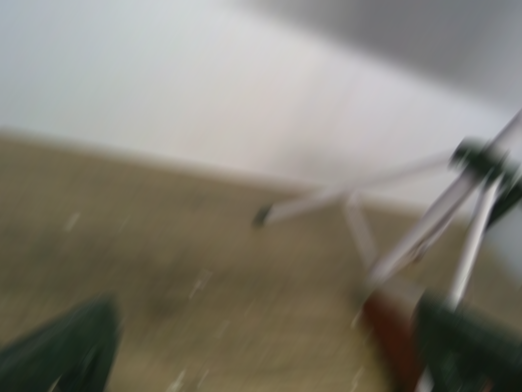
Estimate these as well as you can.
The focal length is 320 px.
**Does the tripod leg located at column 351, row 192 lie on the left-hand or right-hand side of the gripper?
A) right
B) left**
A

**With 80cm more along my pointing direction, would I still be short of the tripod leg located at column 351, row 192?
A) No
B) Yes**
A

